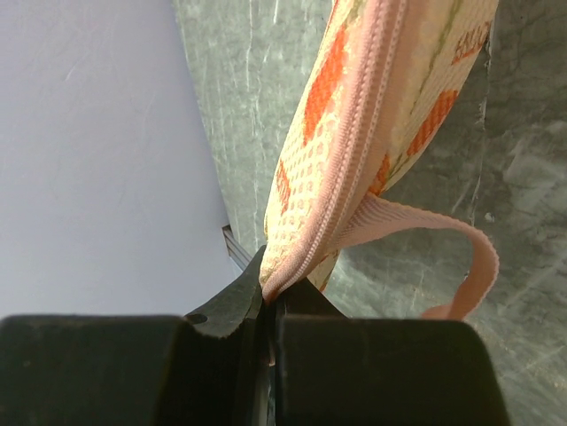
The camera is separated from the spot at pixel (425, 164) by 21 cm.
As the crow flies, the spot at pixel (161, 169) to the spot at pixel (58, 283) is 27 cm.
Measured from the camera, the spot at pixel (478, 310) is 21 cm away.
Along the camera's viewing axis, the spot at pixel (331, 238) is 9 cm out.
